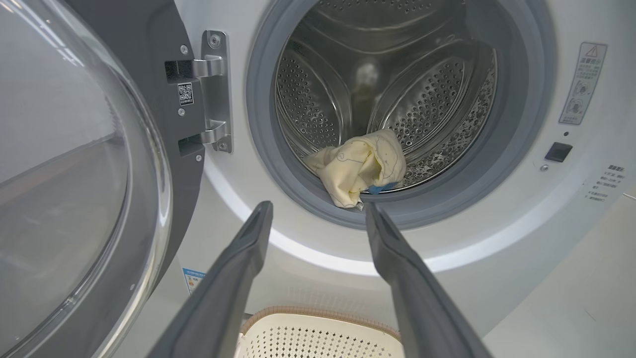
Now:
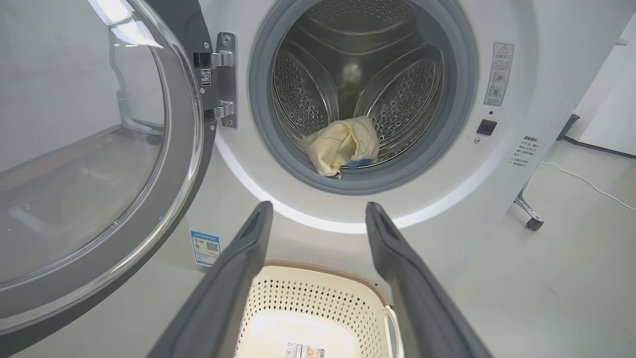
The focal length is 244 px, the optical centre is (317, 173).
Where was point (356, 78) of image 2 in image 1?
[371, 81]
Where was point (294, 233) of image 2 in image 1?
[305, 273]
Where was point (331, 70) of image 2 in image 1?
[343, 72]
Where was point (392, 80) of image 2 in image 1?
[413, 82]
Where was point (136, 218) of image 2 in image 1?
[90, 302]
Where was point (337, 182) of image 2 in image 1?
[357, 216]
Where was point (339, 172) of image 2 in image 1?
[359, 201]
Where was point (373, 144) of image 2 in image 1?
[399, 164]
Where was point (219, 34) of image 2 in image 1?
[205, 33]
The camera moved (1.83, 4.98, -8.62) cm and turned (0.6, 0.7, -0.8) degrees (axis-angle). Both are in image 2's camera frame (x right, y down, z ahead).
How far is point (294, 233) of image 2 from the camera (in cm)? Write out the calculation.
Match in image 1: (305, 273)
Lens distortion: small
Without the rotation = (305, 273) rotated by (-0.6, -0.7, 0.8) degrees = (301, 276)
Disparity in y = 276 − 233 = 43 px
Pixels from centre = 276 − 173 = 103 px
Depth = (focal length × move down − pixels from centre × move ahead) / disparity = (244 × 4.98 − 103 × (-8.62)) / 43 = (1215.12 − (-887.86)) / 43 = 2102.98 / 43 = 48.9 cm
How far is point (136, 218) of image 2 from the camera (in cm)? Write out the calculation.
Match in image 1: (90, 302)
Lens distortion: too large to triangulate
Depth by eye ≈ 26.2 cm
